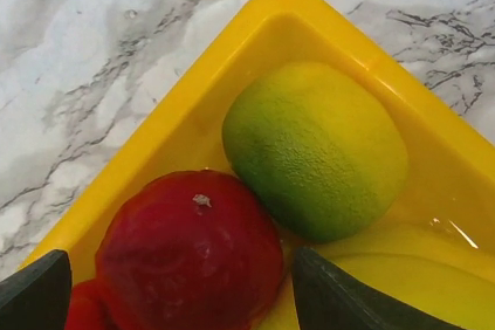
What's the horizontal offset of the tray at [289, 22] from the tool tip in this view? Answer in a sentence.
The sideways correction needed to align the end effector with the tray at [289, 22] is 4.0 cm right.
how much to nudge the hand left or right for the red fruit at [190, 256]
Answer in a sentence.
In the left-right direction, the red fruit at [190, 256] is displaced from the claw by 0.3 cm right.
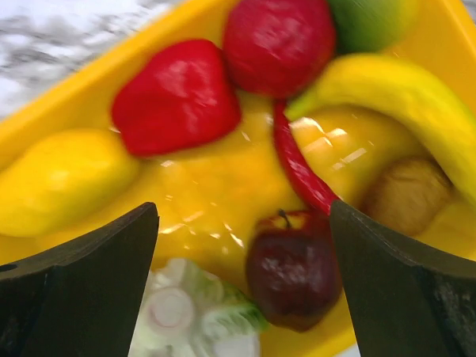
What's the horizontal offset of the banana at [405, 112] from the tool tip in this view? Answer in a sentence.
The sideways correction needed to align the end effector with the banana at [405, 112] is 9.9 cm right.
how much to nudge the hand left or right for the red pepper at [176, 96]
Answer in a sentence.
In the left-right direction, the red pepper at [176, 96] is displaced from the claw by 4.2 cm left.
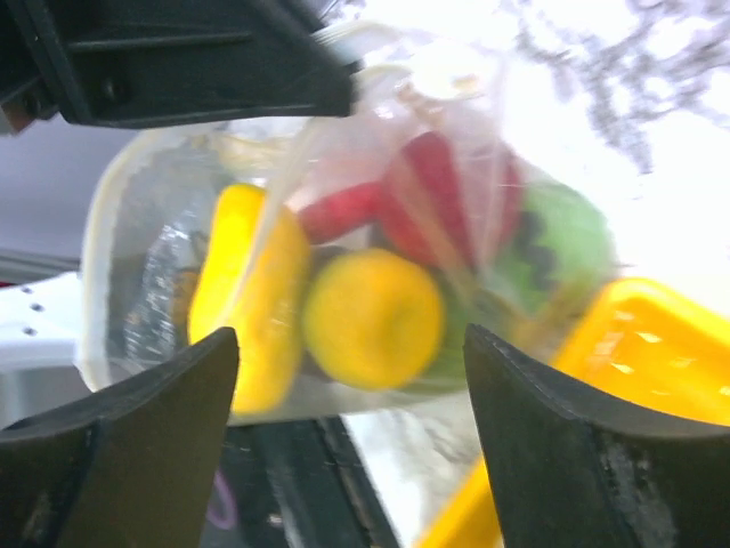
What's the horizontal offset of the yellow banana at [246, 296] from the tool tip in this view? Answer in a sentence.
The sideways correction needed to align the end effector with the yellow banana at [246, 296] is 5.3 cm left.
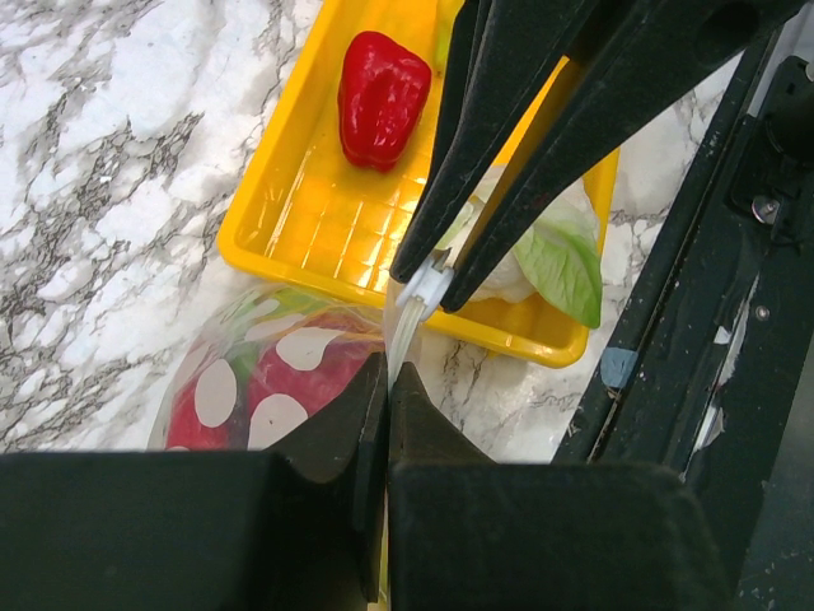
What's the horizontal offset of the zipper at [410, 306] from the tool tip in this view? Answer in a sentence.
The sideways correction needed to align the end effector with the zipper at [410, 306] is 0.6 cm right.
